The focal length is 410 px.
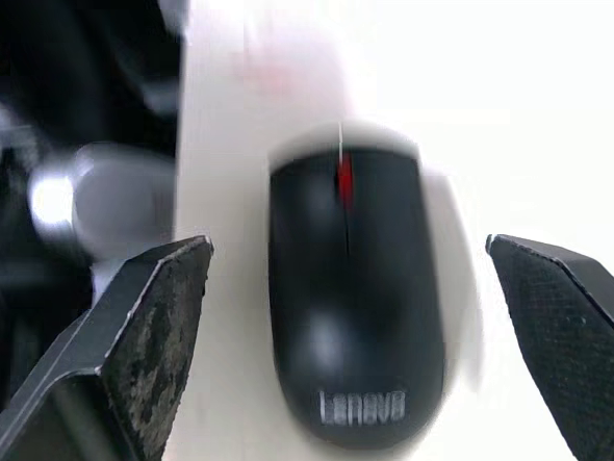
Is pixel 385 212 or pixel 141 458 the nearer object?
pixel 141 458

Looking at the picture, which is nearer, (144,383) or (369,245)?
(144,383)

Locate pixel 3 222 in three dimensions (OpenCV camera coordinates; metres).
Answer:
(-0.221, -0.006, 0.297)

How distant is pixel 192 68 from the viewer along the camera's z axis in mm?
190

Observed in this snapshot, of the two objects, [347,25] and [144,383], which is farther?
[347,25]

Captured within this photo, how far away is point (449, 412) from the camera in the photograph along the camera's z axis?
0.462 ft

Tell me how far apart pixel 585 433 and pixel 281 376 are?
8.7 centimetres

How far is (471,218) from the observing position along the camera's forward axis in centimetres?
15.5

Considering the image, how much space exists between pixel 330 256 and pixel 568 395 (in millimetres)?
77

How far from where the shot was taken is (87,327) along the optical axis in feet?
0.203

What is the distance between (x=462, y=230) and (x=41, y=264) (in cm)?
28.4

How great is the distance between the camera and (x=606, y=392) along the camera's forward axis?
2.47 inches

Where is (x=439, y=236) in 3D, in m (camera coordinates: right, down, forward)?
(0.051, 0.002, 0.156)

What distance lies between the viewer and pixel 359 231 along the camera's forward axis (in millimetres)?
136

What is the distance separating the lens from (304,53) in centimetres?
18.2

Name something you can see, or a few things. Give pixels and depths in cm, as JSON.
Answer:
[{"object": "glossy mouse cover", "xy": [359, 370], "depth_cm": 12.3}]

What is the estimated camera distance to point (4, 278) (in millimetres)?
268

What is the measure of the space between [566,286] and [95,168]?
12.24 inches
